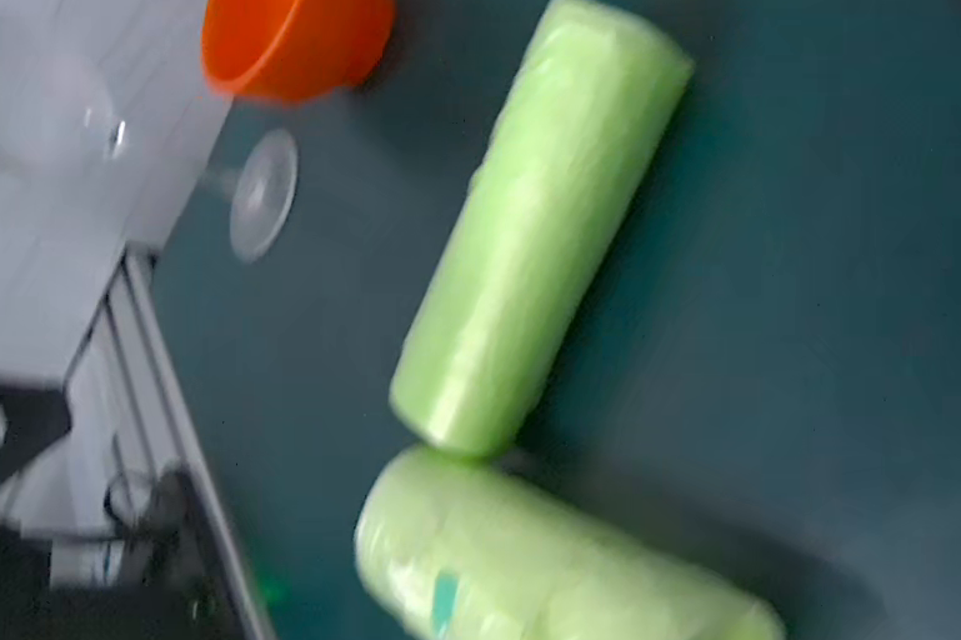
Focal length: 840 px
The green roll seen at x=600, y=81 measures 4.9 cm across.
The physical length of the green roll seen at x=600, y=81 comes to roughly 14.0 cm.
The photo places the green roll seen at x=600, y=81 at a depth of 25.3 cm.
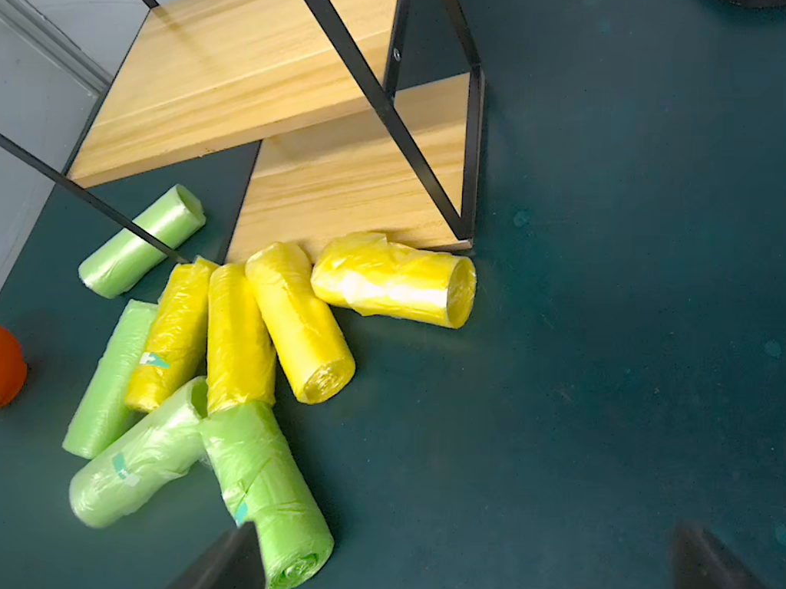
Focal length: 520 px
The outermost yellow roll seen at x=308, y=339 measures 5.2 cm across.
The physical length of the light green roll seen at x=267, y=495 comes to roughly 13.2 cm.
The photo places the outermost yellow roll seen at x=308, y=339 at a depth of 41.7 cm.
